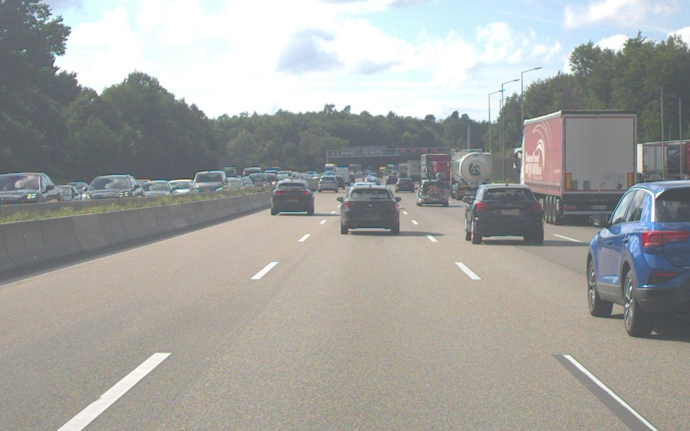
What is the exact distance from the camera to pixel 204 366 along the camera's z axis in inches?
562

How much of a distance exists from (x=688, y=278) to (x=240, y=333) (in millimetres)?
4656

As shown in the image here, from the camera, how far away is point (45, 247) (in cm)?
3143

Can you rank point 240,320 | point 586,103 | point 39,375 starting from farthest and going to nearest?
point 586,103 > point 240,320 > point 39,375

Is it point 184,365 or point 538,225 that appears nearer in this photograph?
point 184,365

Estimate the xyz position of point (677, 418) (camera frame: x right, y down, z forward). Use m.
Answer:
(2.16, 1.31, 11.13)

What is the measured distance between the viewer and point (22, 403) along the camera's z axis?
1199 cm

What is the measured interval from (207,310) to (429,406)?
29.2 ft

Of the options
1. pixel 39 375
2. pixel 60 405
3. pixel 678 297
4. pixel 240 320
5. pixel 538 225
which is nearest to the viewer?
pixel 60 405

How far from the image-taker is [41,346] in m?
15.9

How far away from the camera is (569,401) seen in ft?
39.5

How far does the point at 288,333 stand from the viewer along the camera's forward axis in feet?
57.0

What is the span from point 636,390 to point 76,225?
77.0ft

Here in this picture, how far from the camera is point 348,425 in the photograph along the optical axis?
10973mm

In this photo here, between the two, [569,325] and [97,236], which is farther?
[97,236]

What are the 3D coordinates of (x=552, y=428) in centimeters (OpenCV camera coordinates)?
(131, 133, 1078)

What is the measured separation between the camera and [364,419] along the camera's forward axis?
1113 cm

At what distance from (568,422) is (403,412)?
115 centimetres

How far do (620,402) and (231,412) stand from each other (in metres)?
2.74

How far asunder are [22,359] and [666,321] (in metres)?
5.78

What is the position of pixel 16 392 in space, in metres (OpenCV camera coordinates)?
(-2.36, 1.27, 12.43)

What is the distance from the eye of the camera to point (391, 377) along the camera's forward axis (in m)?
13.5

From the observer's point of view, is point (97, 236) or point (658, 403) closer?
point (658, 403)
